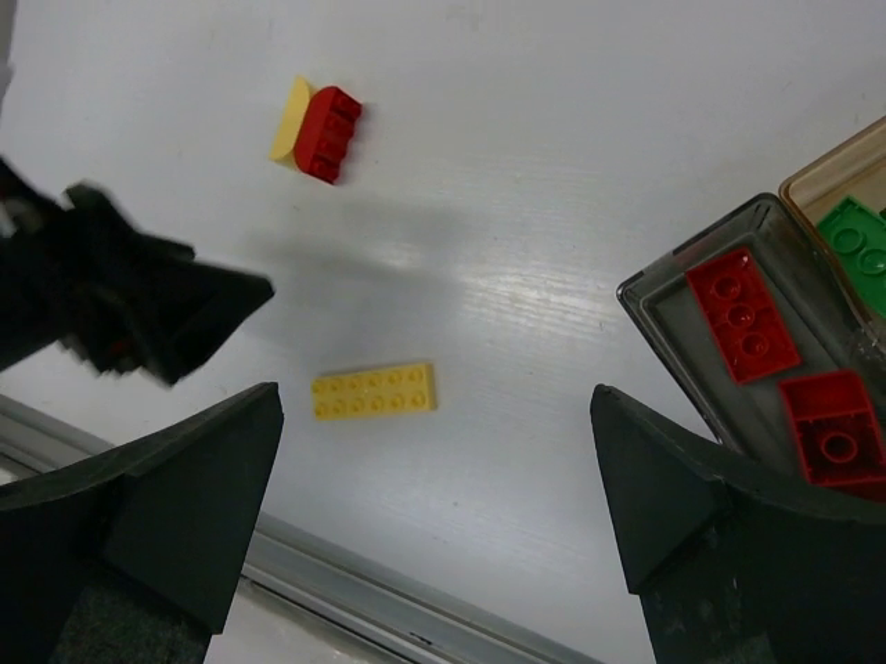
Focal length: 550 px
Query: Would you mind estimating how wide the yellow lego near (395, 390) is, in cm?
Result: roughly 3.1 cm
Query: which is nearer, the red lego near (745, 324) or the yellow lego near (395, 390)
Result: the red lego
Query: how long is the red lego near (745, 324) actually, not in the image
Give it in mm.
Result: roughly 63 mm
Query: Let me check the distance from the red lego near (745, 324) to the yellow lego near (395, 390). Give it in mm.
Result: roughly 216 mm
